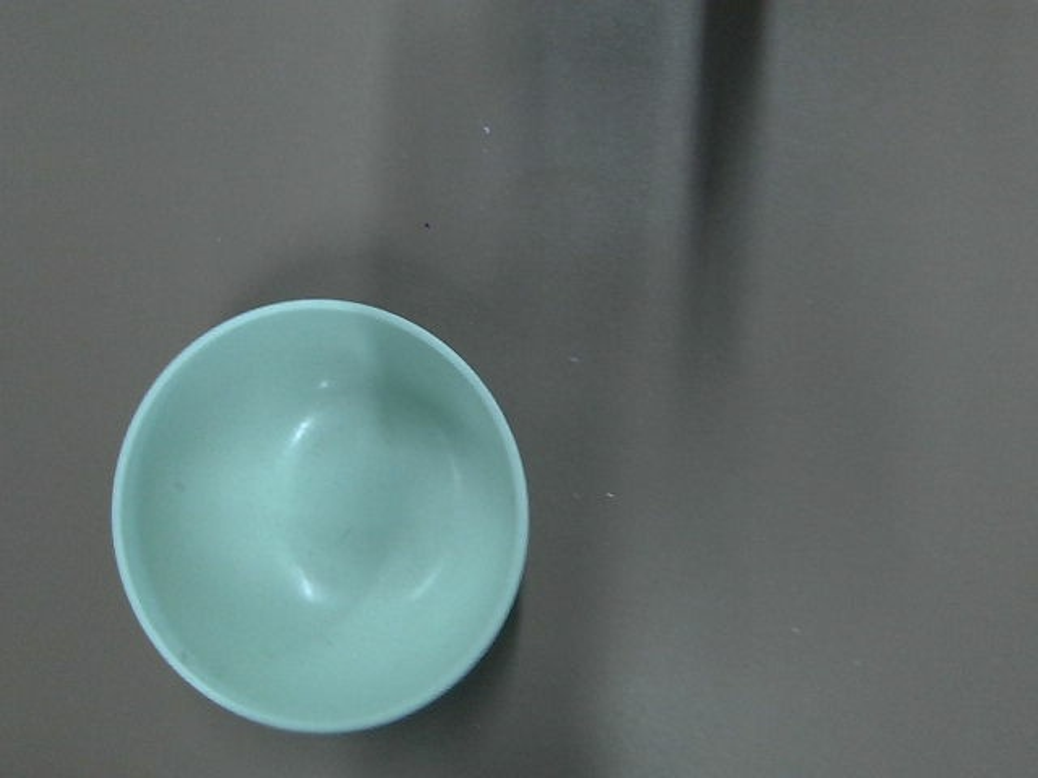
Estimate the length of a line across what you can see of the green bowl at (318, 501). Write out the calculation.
Physical span ≈ 14.2 cm
Edge pixels: (320, 300), (320, 731)
Span in pixels = 731 - 300 = 431 px
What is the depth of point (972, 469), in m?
0.27
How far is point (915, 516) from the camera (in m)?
0.28
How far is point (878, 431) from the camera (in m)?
0.28
